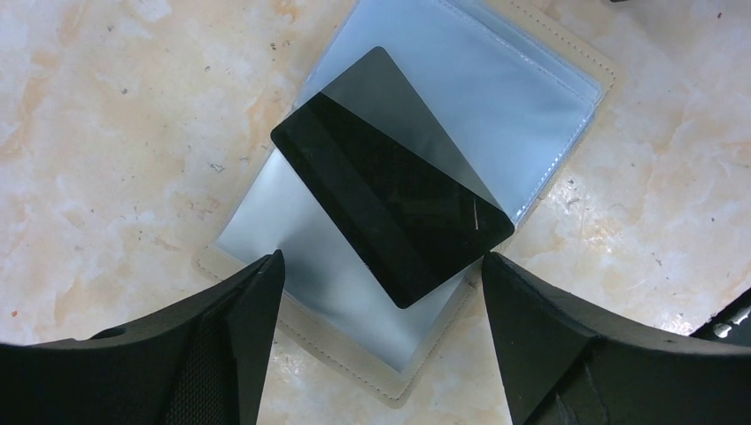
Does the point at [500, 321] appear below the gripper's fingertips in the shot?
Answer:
yes
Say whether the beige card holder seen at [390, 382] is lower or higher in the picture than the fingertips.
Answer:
lower
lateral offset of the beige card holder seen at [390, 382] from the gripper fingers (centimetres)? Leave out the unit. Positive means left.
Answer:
-0.4
